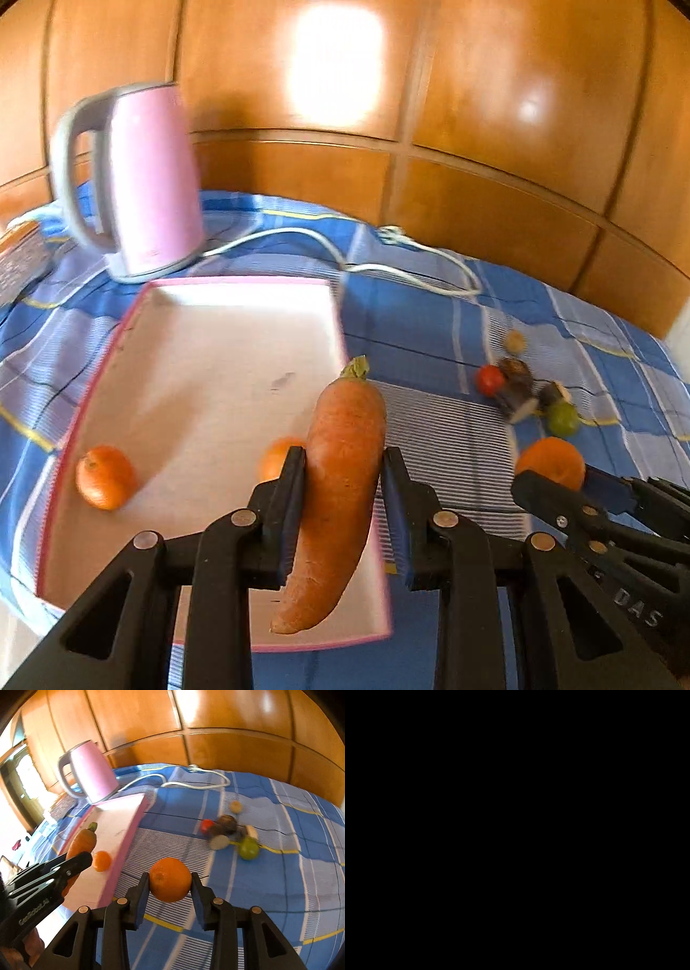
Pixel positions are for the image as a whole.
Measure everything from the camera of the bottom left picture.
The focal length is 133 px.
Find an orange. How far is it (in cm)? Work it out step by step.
Pixel: (170, 879)
Edges: (149, 879), (191, 879)
Apparent size = 191 − 149 = 42 px
True size ≈ 3.5 cm
Depth = focal length × true size / apparent size = 133 × 3.5 / 42 = 11.1 cm
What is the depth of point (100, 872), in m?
0.214
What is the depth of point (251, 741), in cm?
27.3
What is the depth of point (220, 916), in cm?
6.3
